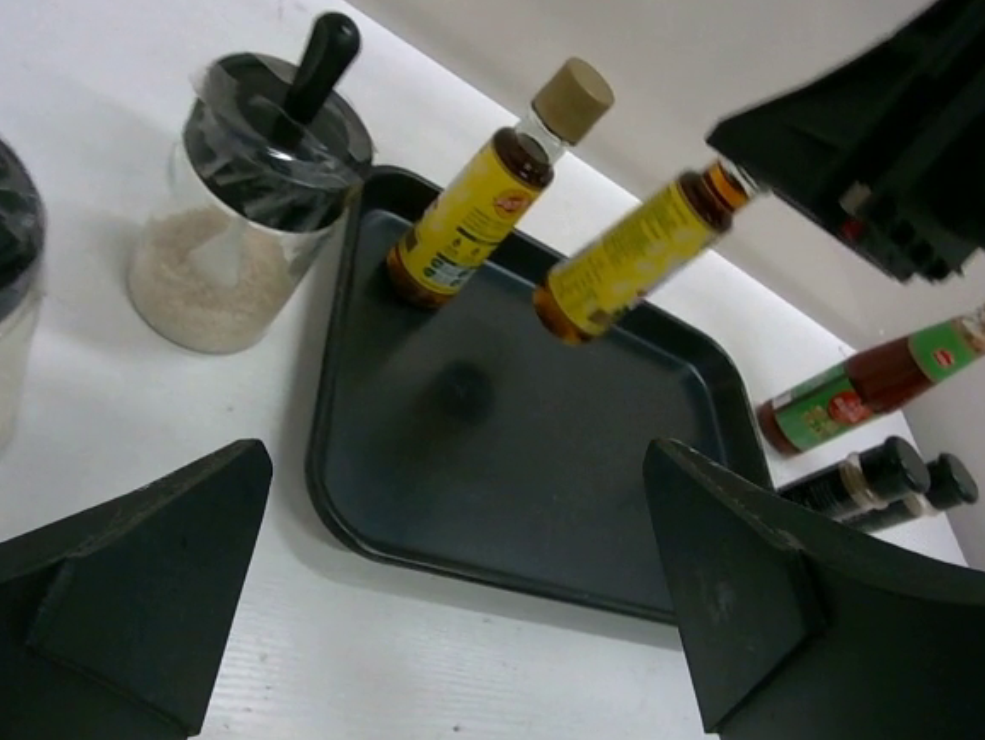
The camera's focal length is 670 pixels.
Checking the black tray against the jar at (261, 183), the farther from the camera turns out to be the black tray.
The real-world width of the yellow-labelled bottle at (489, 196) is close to 3.5 centimetres.
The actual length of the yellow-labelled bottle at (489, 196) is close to 15.3 centimetres.
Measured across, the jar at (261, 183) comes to 5.8 centimetres.
